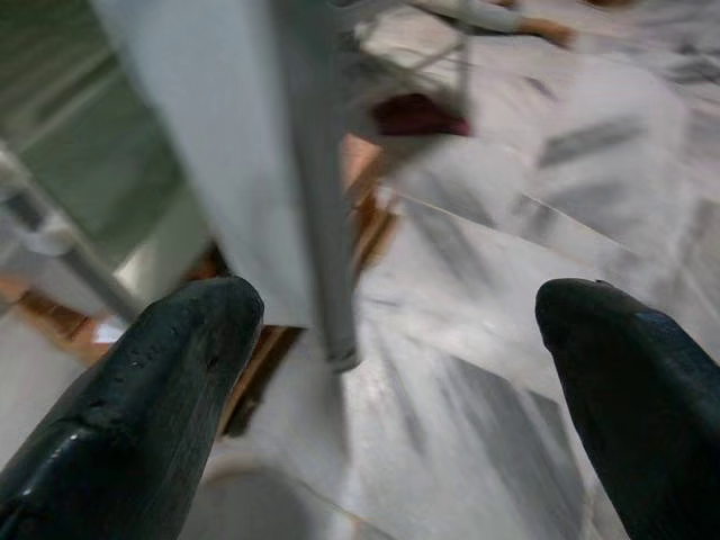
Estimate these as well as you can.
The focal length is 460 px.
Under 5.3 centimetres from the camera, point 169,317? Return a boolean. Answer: false
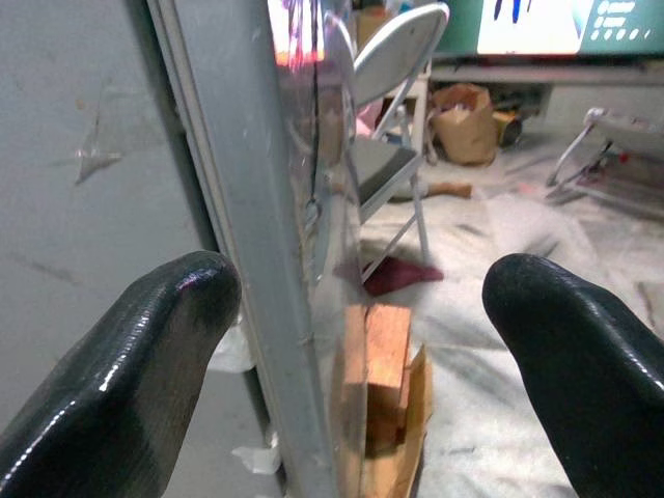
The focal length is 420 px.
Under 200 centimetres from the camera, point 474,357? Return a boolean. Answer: true
